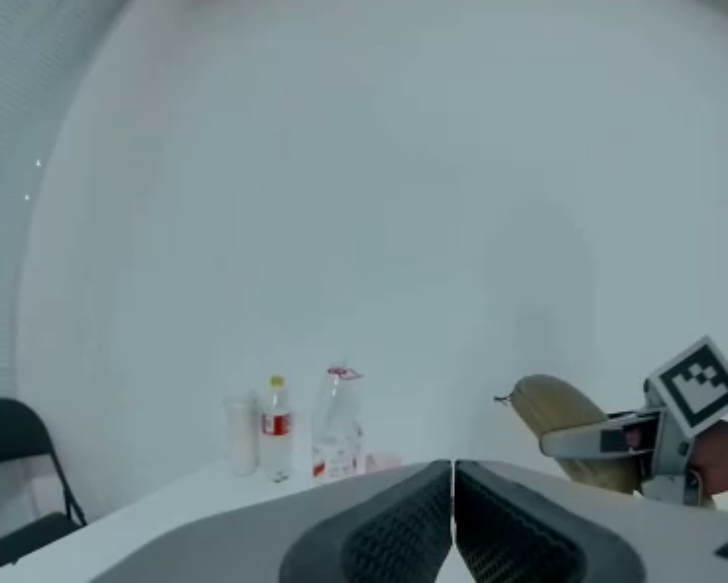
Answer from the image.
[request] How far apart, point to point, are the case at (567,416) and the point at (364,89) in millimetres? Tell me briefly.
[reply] My estimate is 909 mm.
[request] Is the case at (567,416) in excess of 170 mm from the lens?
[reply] yes
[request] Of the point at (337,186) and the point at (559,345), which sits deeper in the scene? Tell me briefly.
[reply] The point at (337,186), by depth.
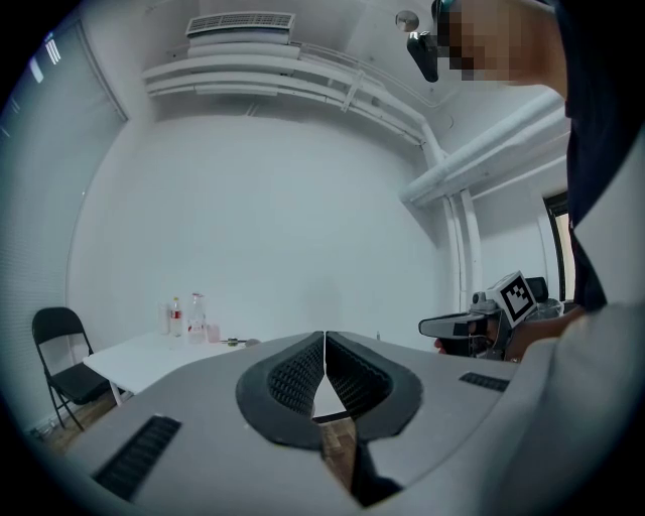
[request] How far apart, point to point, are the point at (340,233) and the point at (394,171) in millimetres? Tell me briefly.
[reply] My estimate is 1093 mm.
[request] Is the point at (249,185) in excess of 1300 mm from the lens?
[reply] no
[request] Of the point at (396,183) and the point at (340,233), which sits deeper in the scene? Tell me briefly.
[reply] The point at (396,183), by depth.
